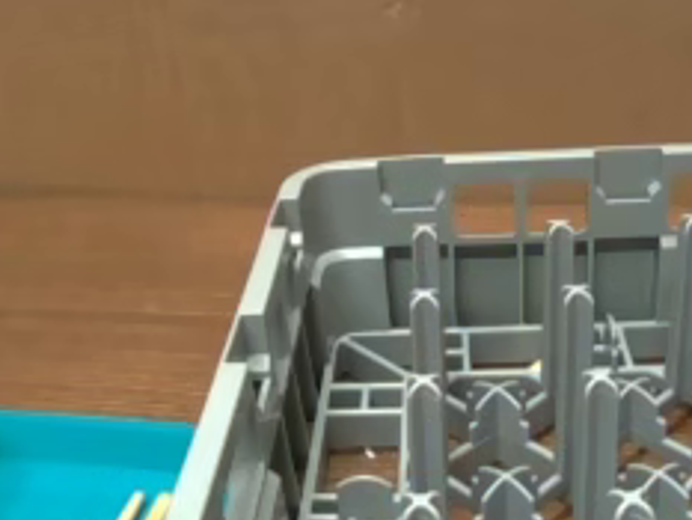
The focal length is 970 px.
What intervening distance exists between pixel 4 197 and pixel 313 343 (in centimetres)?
38.9

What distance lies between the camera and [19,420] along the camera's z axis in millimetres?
430

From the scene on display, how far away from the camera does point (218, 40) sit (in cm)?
62.5

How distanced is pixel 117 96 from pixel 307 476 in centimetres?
37.3

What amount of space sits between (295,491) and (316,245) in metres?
0.123

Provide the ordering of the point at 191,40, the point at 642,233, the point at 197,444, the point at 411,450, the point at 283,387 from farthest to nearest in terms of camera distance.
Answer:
the point at 191,40 > the point at 642,233 > the point at 283,387 > the point at 411,450 > the point at 197,444

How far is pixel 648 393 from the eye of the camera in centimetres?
41.6

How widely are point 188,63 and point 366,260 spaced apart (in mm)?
258

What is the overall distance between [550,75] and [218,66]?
0.707 feet

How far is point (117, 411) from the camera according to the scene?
460mm

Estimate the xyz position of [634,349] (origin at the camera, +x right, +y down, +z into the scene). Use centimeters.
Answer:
(13.4, 4.1, 44.7)

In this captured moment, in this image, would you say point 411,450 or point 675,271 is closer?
point 411,450

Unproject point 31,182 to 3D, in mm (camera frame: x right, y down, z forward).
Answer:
(-231, -57, 712)

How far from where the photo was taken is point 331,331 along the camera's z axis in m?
0.454

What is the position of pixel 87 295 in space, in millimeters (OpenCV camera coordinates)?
(-151, 21, 568)

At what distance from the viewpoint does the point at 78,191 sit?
0.706 m

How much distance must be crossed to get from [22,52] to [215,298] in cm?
25.1

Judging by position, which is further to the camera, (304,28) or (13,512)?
(304,28)

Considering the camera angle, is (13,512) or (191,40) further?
(191,40)

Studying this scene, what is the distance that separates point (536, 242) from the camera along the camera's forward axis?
441mm

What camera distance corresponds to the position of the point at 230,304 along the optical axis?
0.545 meters

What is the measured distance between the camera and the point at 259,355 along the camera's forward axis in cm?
32.7

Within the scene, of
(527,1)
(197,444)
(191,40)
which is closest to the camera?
(197,444)
